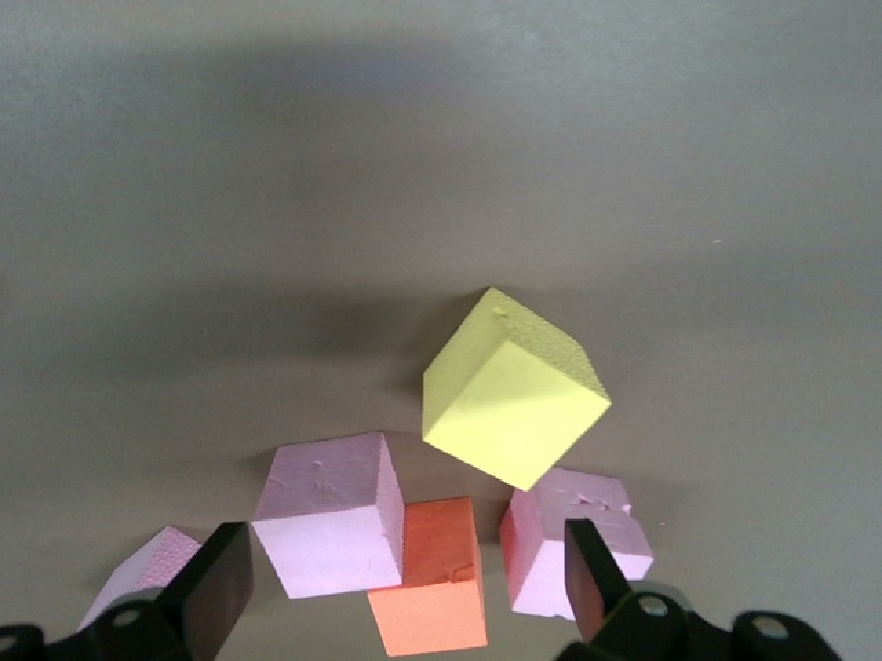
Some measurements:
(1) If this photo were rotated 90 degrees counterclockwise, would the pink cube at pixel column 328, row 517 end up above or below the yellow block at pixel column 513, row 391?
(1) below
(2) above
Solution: (1)
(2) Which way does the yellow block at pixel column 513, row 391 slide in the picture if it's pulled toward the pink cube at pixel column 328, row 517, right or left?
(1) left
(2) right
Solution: (1)
